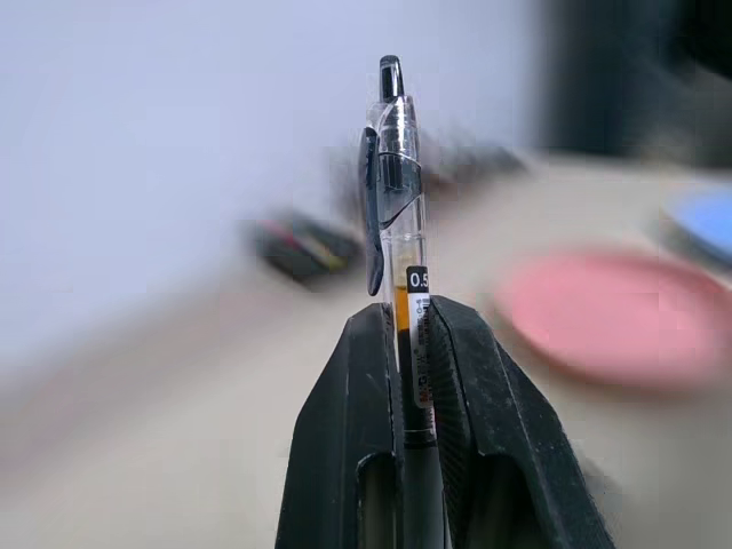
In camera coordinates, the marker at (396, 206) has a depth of 4.1 in.
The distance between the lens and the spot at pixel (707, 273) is 17.9 in.
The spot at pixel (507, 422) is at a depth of 2.5 in.
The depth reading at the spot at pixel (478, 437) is 2.4 in.
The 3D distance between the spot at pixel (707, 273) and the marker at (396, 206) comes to 19.3 in.
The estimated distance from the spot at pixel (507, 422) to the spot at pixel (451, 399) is 0.4 in.
